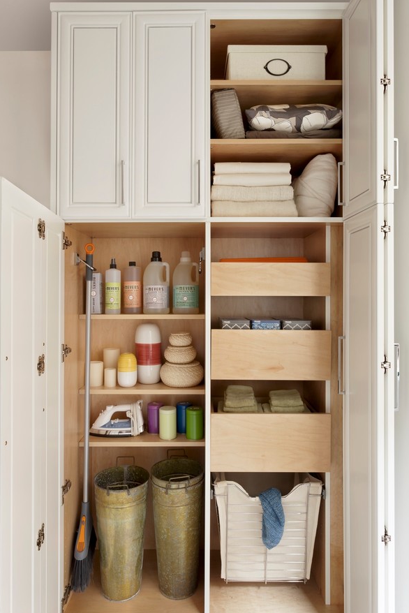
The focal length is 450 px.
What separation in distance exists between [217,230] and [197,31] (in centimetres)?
79

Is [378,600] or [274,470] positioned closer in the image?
[378,600]

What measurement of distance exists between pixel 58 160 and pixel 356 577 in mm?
1925

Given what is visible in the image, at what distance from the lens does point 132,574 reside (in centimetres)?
191

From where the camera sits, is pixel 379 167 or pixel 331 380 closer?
pixel 379 167

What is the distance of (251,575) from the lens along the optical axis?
1922 mm

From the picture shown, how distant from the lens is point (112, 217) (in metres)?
1.78

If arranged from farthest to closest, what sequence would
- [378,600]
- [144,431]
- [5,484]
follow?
[144,431] > [378,600] > [5,484]

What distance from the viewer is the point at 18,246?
1284 mm

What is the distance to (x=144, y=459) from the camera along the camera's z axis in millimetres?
2282

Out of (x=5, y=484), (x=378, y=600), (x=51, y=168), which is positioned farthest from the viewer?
(x=51, y=168)

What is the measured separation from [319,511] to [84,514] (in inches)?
39.5

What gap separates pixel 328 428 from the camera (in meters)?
1.81

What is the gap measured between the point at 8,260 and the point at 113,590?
1493 mm

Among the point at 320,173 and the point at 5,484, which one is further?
the point at 320,173

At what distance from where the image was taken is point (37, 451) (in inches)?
57.2

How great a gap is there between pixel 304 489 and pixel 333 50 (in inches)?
73.9

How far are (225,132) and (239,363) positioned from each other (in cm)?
94

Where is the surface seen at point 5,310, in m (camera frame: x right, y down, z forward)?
(-0.53, 0.01, 1.19)

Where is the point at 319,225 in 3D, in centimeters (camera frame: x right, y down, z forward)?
(47, -33, 185)

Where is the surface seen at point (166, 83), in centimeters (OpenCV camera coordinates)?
(-15, -88, 177)

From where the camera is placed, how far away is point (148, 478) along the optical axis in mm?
2106

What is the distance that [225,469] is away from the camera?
5.97ft
